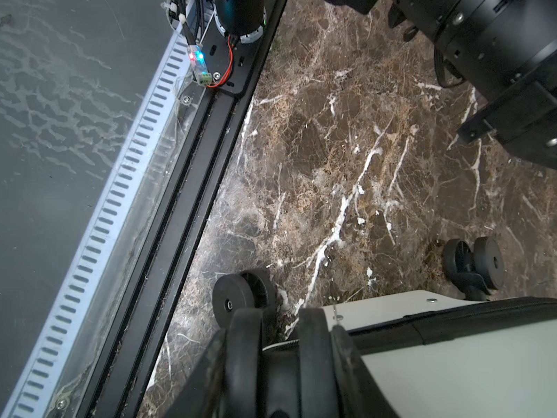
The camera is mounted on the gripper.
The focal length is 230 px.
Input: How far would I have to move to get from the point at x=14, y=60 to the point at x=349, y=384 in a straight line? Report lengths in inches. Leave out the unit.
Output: 19.1
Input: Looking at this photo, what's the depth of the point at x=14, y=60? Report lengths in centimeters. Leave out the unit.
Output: 30.0
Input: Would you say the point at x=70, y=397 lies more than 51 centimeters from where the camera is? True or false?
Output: false
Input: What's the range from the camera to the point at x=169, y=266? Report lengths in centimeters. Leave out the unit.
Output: 28.5
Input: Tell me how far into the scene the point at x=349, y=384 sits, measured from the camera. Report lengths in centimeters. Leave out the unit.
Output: 6.9
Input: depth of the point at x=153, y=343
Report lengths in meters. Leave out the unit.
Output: 0.275
